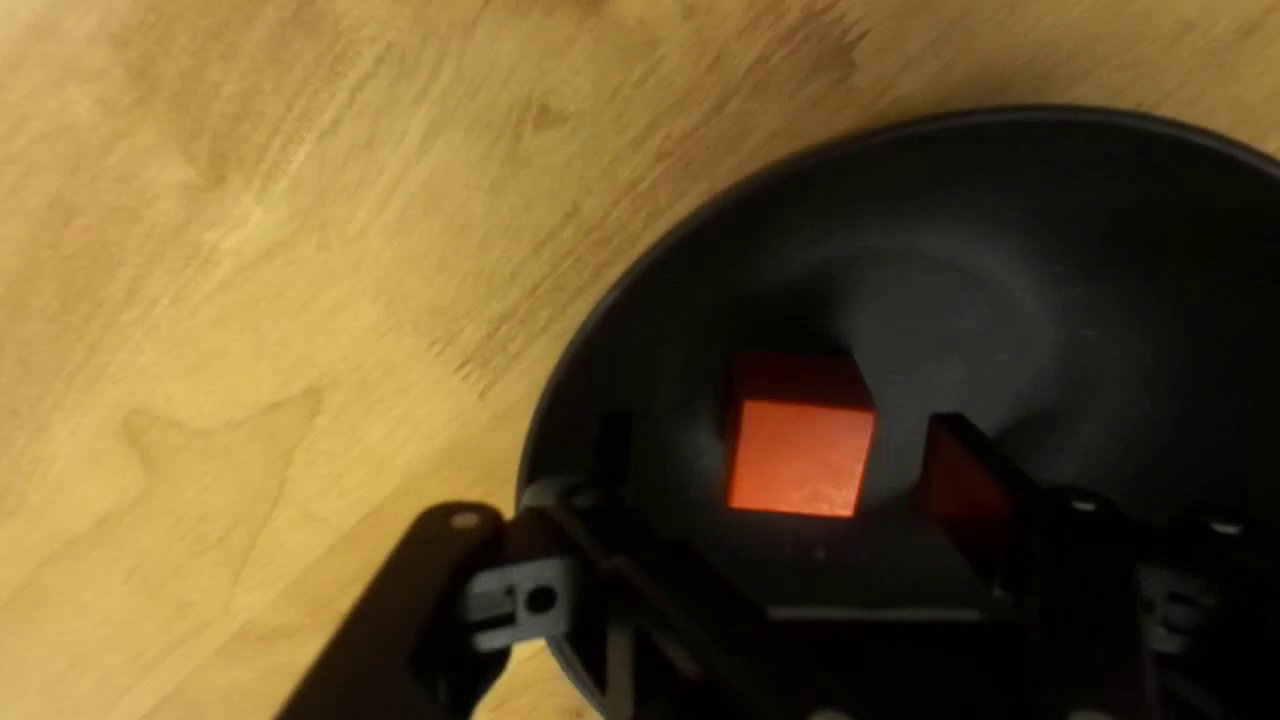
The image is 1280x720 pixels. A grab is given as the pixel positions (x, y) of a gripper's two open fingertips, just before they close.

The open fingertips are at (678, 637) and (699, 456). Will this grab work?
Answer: No

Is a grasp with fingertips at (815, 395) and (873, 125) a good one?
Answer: No

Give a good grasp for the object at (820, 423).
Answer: [[682, 408], [890, 419]]

